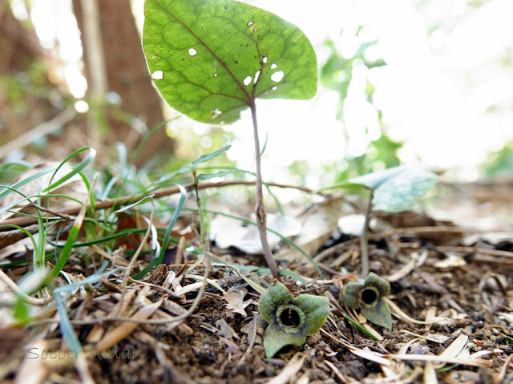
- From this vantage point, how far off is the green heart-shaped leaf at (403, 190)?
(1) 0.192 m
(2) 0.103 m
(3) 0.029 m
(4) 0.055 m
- 1
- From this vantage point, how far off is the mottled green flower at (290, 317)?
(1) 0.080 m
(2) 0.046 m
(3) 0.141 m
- 3
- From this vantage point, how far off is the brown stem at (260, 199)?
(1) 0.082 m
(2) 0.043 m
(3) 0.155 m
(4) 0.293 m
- 3
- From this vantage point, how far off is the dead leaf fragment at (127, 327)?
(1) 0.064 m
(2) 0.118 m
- 2
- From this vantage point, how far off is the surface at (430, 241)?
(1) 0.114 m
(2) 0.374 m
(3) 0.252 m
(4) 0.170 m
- 3
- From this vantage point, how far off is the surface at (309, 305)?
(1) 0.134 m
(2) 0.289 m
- 1
